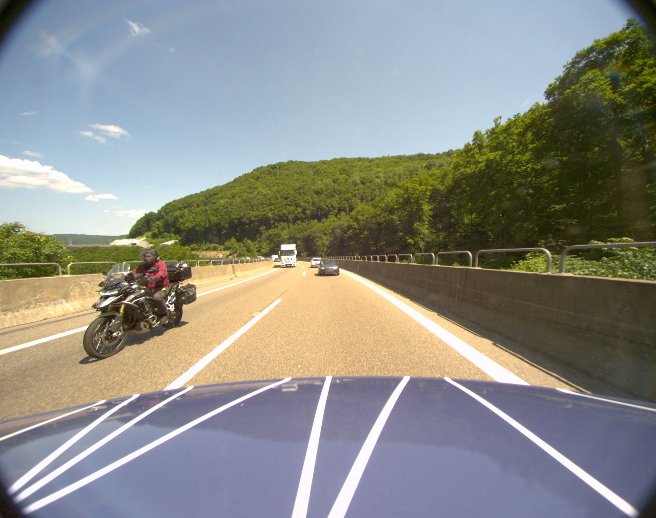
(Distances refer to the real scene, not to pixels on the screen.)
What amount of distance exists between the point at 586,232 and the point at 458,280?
28.1 metres

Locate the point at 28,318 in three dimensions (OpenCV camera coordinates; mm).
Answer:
(-7985, 1494, 6112)

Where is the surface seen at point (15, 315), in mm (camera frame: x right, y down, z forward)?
(-8005, 1360, 5878)

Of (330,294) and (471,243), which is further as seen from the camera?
(471,243)

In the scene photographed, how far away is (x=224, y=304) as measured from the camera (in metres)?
8.73

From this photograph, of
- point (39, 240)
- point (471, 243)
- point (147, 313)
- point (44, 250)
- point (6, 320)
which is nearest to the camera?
point (147, 313)

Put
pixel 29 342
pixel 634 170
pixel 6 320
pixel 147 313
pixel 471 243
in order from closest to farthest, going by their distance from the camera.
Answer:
pixel 147 313 → pixel 29 342 → pixel 6 320 → pixel 634 170 → pixel 471 243

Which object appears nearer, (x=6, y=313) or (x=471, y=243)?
(x=6, y=313)

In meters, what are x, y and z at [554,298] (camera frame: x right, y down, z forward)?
(3.18, 0.52, 3.26)

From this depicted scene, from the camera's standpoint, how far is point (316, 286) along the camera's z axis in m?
13.1

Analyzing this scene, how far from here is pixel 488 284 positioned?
15.2ft

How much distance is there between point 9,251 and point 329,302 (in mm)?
12903

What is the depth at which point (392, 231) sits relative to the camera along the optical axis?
76776 millimetres

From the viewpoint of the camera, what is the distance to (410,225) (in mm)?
72625

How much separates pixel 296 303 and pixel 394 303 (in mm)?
3511

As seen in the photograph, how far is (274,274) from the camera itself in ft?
77.9

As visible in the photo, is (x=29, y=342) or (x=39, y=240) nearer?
(x=29, y=342)

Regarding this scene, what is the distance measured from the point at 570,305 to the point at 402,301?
515 cm

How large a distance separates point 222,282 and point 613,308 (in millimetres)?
18590

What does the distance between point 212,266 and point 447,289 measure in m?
15.6

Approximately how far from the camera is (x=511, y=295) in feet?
13.1

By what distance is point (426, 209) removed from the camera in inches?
2662

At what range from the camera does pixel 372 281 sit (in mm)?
14629
